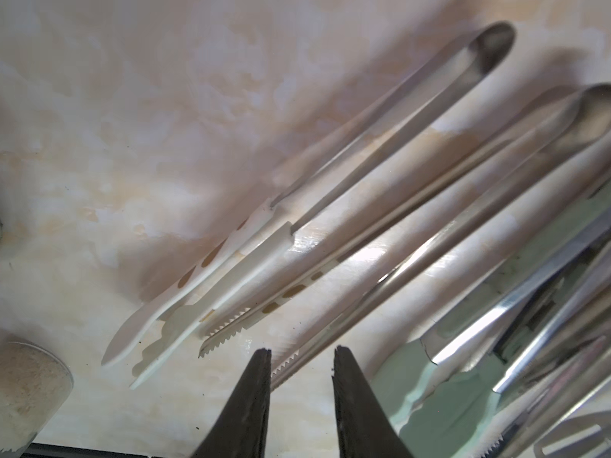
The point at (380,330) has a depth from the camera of 173 mm.
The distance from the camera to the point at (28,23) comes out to 105 mm.
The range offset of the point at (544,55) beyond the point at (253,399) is 39 mm.
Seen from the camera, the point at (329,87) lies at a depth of 113 mm.
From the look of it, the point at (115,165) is 131 mm from the camera.
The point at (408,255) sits 149 mm from the camera.
